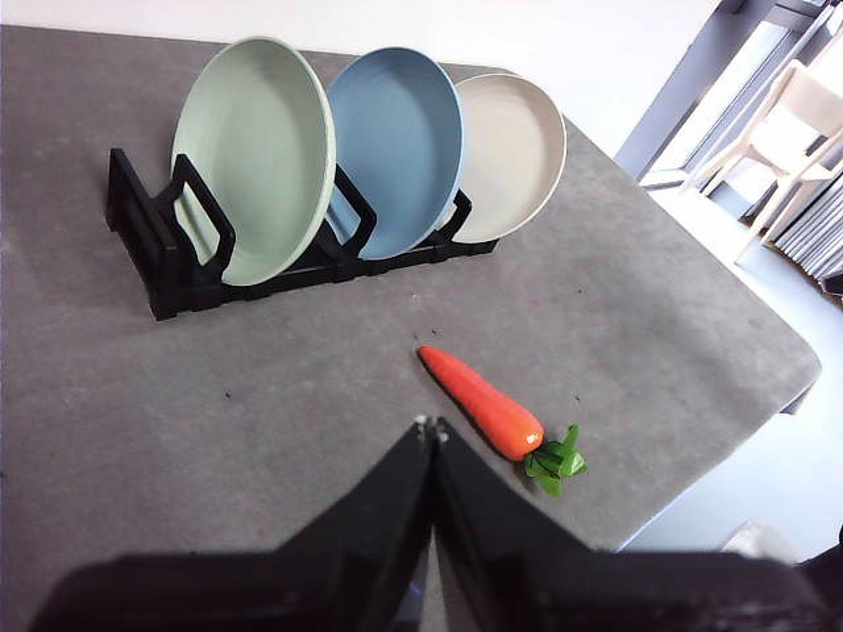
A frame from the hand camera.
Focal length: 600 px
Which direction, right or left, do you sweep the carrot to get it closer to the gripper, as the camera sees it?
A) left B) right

A

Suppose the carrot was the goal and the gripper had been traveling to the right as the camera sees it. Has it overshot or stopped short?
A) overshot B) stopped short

B

